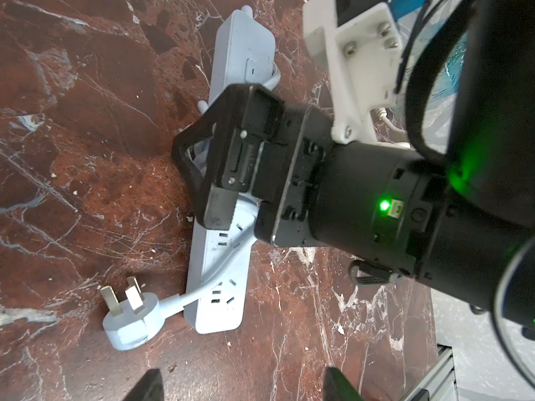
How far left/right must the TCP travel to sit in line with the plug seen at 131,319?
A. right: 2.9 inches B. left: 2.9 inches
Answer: B.
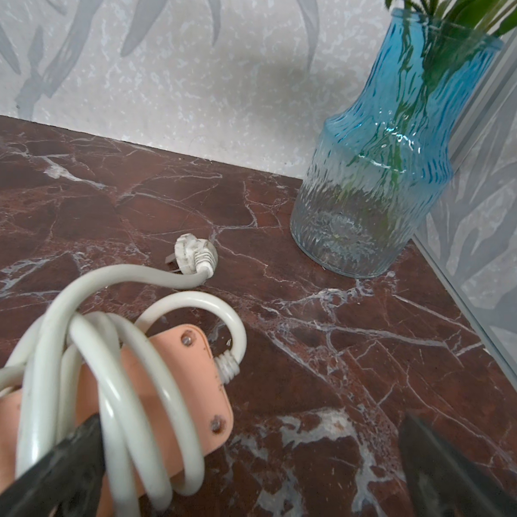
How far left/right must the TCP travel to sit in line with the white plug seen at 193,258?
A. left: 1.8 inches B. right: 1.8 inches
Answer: A.
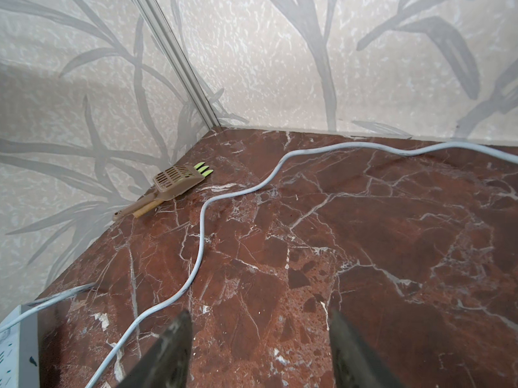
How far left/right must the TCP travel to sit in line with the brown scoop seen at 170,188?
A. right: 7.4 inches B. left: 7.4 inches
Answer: B.
